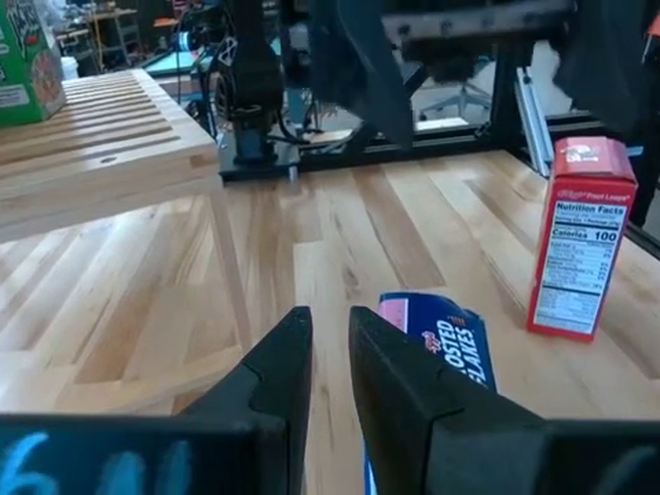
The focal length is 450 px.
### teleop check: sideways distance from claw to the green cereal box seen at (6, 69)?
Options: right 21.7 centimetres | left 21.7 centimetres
left 21.7 centimetres

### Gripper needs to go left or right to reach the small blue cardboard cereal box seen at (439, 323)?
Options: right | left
right

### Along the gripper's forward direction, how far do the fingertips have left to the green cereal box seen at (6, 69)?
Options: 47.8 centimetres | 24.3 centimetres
24.3 centimetres

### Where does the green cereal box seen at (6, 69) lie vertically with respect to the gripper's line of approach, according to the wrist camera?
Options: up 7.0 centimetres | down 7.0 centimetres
up 7.0 centimetres

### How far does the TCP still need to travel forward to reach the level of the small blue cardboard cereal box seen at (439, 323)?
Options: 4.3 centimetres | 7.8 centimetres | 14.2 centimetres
4.3 centimetres

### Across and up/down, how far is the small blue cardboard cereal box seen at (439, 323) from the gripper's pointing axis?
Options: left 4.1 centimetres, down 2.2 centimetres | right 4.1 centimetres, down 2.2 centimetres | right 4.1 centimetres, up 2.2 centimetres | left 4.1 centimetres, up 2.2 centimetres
right 4.1 centimetres, down 2.2 centimetres

